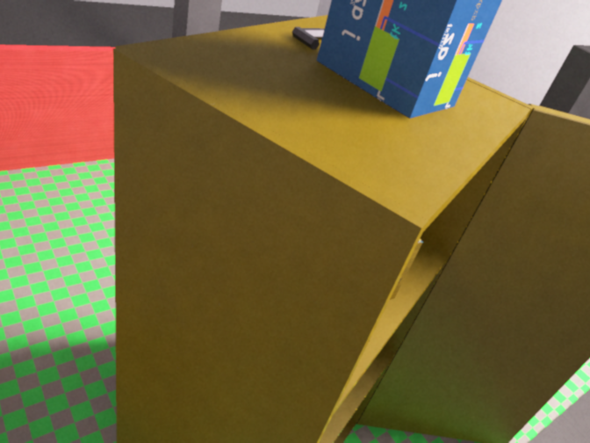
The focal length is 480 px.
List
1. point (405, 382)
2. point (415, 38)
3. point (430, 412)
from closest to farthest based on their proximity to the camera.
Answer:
point (415, 38)
point (405, 382)
point (430, 412)

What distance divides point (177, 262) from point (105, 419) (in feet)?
1.464

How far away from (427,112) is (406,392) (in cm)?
49.4

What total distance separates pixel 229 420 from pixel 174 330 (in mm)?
96

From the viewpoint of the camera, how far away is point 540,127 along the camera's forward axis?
0.439 m

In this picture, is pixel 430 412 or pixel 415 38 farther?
pixel 430 412

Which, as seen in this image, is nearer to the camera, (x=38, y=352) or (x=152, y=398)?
(x=152, y=398)

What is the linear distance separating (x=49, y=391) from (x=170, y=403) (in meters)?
0.329

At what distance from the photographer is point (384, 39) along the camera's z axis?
0.338 metres

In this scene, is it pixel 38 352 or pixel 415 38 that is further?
pixel 38 352

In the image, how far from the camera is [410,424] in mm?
761

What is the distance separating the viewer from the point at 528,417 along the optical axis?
0.736 meters

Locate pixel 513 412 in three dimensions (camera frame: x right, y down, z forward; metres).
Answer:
(0.341, 0.299, 0.729)

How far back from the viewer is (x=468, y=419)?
0.746 m

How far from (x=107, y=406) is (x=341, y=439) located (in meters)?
0.351

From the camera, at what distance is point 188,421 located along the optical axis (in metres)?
0.482

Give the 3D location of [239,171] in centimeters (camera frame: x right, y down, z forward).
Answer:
(-3.4, -3.0, 29.6)

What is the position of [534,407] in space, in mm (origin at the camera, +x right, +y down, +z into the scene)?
(369, 287, 718)

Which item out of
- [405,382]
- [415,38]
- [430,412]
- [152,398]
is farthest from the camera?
[430,412]

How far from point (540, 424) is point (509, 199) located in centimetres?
57.2

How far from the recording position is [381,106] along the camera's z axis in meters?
0.348

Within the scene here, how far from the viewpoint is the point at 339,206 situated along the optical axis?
0.262 metres

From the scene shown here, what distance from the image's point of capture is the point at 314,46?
41.0cm
